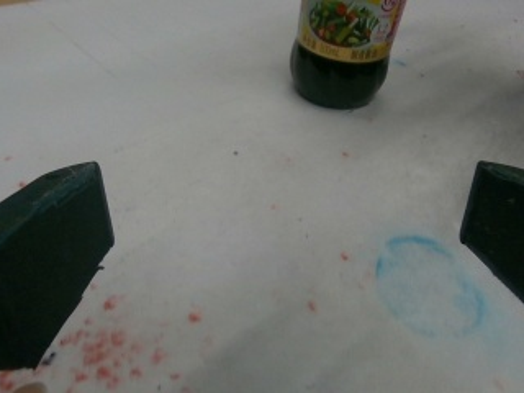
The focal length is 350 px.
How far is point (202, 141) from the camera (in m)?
0.20
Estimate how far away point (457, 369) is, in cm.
12.8
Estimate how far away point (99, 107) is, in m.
0.22
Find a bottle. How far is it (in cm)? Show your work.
Position in the image: (343, 49)
Opposite edges: (295, 41), (388, 58)
Span in pixels = sqrt((388 - 295)^2 + (58 - 41)^2) = 95 px
Actual span ≈ 5.9 cm
Distance = focal length * actual span / span in pixels = 350 * 5.9 / 95 = 21.7 cm
